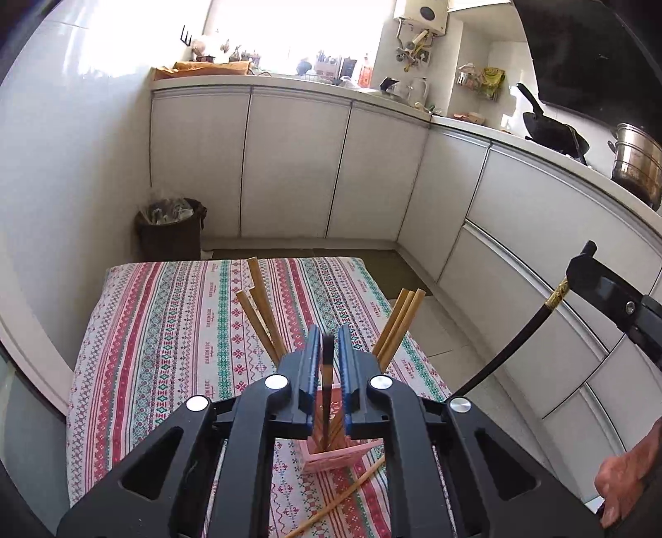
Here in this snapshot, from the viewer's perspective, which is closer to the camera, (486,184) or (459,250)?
(486,184)

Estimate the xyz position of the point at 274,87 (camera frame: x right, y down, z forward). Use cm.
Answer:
(-20.3, -66.3, 73.4)

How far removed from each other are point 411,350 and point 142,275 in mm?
539

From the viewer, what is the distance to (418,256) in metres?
1.151

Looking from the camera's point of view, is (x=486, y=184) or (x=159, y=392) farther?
(x=486, y=184)

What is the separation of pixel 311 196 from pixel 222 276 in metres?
0.669

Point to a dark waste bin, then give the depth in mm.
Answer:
(172, 228), 689 mm

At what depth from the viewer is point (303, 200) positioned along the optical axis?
1046mm

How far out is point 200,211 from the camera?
777 mm

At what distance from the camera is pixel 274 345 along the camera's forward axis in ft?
0.662

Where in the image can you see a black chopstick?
(326, 393)

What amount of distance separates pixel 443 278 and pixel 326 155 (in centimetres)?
69.9

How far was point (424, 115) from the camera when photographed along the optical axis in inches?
36.66

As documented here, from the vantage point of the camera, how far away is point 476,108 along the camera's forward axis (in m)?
1.143

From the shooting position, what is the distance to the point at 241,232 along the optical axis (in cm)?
104.5

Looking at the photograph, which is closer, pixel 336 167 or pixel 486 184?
pixel 486 184

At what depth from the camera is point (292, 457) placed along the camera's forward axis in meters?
0.240

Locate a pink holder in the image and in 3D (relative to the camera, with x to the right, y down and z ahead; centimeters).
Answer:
(331, 455), at (0.1, 15.3, 17.3)

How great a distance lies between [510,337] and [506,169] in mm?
555

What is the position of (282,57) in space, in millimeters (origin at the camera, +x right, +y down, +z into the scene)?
(-284, -1250, 1081)

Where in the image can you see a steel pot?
[636,162]

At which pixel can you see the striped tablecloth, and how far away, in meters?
(173, 331), 0.342 meters

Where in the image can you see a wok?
(554, 132)
